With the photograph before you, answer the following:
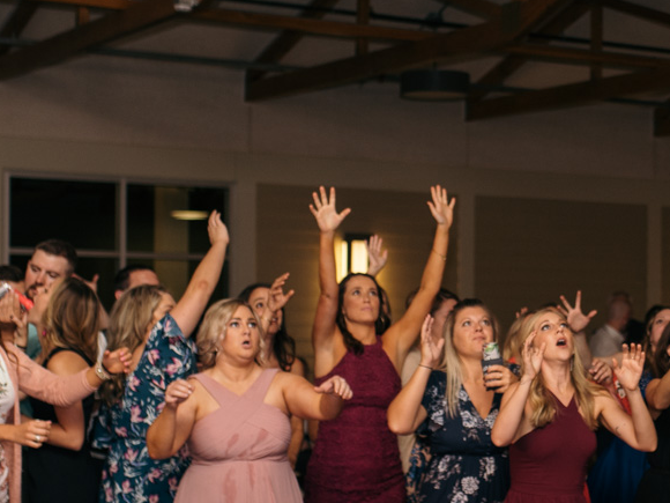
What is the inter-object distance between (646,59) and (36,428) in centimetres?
747

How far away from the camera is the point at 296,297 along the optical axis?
42.1 feet

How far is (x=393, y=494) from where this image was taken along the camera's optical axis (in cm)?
537

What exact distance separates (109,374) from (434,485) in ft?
3.84

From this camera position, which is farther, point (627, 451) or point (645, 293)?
point (645, 293)

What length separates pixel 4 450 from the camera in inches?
194

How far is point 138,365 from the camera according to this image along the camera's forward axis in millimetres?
5095

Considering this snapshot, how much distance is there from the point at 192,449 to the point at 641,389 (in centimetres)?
153

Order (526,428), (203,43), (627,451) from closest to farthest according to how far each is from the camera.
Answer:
(526,428)
(627,451)
(203,43)

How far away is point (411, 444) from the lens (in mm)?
6293

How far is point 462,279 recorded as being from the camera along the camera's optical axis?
13.3 m

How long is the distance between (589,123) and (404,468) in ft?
27.8

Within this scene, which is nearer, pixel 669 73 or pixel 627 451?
pixel 627 451

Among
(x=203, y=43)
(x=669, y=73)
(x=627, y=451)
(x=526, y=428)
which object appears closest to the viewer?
(x=526, y=428)

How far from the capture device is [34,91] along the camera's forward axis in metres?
11.9

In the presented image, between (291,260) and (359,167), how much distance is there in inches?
41.2

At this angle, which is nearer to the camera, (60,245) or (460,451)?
(460,451)

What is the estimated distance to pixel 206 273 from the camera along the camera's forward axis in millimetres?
5291

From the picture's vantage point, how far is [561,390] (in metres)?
4.73

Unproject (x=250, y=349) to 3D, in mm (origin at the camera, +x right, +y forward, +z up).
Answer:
(-280, 4998, -332)

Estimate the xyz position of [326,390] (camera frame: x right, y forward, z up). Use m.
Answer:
(-0.03, 5.01, -0.47)

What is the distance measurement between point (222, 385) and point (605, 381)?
52.0 inches

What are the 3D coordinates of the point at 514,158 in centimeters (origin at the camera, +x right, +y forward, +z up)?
(168, 1369, 87)
